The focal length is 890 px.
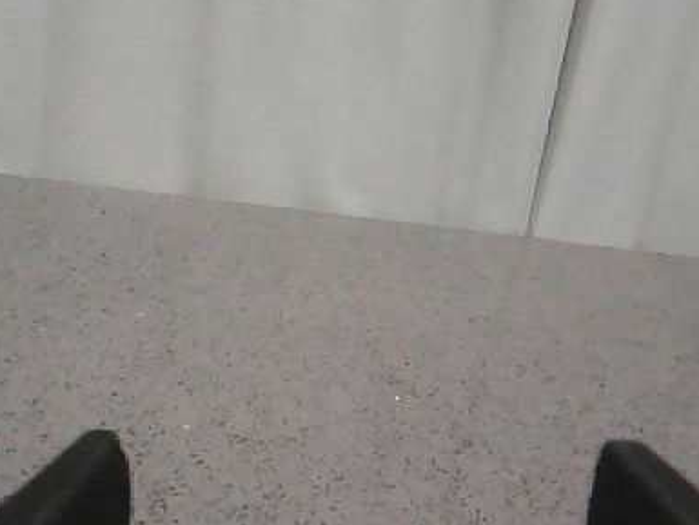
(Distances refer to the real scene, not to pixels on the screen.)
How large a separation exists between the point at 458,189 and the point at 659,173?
0.162 metres

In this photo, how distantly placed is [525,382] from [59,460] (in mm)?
378

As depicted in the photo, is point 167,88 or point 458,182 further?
point 458,182

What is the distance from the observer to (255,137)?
633mm

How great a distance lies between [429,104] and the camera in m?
0.626

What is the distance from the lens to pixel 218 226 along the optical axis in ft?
1.890

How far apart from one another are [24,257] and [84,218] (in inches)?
2.62

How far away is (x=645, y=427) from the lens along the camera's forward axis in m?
0.437

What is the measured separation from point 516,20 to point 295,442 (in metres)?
0.370

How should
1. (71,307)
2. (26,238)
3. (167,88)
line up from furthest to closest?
(167,88) > (26,238) > (71,307)

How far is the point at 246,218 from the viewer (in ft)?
1.962

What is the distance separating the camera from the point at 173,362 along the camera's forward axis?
0.414 meters

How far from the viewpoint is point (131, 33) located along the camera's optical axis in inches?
22.56

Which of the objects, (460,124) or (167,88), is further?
(460,124)

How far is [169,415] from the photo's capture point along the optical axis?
1.229 ft

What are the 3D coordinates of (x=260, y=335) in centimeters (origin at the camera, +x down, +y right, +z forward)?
(3.7, -4.5, 45.3)

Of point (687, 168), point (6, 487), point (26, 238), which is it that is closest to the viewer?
point (6, 487)

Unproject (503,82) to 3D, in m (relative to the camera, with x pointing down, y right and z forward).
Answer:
(-0.128, 0.110, 0.633)

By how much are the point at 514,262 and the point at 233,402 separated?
282mm

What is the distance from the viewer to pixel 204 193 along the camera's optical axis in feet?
2.074

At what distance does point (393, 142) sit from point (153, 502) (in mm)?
369

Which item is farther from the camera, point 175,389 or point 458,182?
point 458,182

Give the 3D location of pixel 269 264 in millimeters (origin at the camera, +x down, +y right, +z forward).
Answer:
(1, -48, 534)
